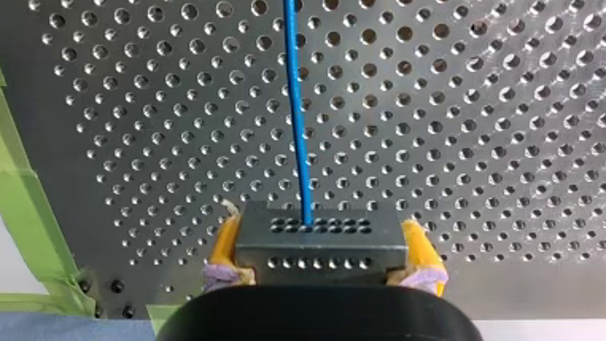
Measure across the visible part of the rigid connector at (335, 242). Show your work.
Physical size ≈ 4.0 cm
Opposite edges: (237, 242), (403, 242)
Size in pixels = 403 - 237 = 166 px
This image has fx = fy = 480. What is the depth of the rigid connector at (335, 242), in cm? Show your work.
Depth = focal length · physical size / size in pixels = 480 · 4.0 / 166 = 11.6 cm
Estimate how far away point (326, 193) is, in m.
0.34
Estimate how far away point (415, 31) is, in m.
0.27
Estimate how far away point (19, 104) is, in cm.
31.2
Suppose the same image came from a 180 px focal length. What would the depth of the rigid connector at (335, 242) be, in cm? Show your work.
Depth = focal length · physical size / size in pixels = 180 · 4.0 / 166 = 4.3 cm
